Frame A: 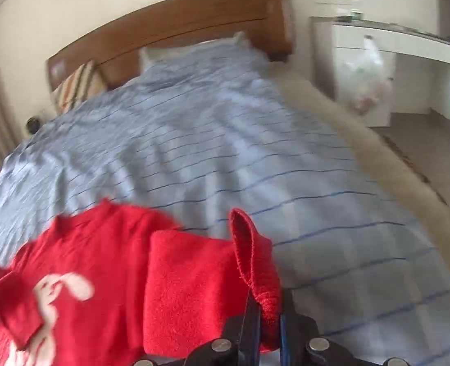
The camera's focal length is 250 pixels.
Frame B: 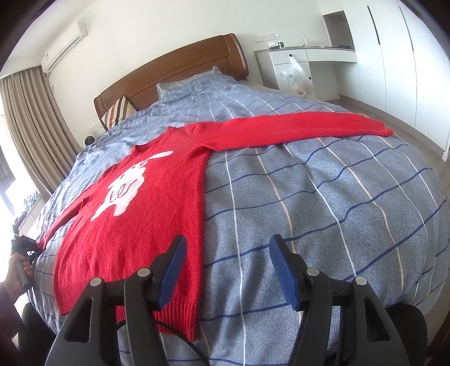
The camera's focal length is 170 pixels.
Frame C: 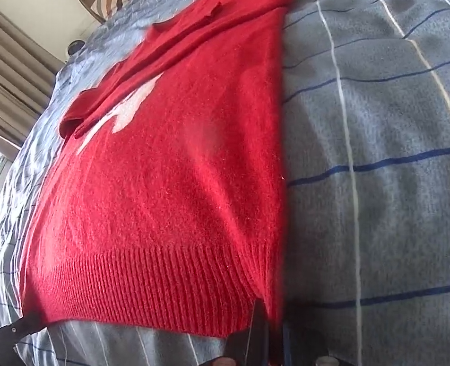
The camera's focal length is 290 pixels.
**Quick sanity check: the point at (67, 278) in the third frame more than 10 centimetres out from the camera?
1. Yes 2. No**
1. Yes

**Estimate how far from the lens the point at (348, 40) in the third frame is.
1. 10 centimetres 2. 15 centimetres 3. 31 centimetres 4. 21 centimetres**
2. 15 centimetres

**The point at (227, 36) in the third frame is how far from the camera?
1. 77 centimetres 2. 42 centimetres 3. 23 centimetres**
3. 23 centimetres

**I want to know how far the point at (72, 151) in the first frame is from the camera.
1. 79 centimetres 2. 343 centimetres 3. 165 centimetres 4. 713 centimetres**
1. 79 centimetres

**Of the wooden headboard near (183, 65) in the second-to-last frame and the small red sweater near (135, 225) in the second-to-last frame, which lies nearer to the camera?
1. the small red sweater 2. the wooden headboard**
1. the small red sweater

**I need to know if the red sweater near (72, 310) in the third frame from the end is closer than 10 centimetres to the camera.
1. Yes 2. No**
2. No

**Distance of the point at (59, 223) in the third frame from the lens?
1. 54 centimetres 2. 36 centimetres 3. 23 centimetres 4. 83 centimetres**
3. 23 centimetres

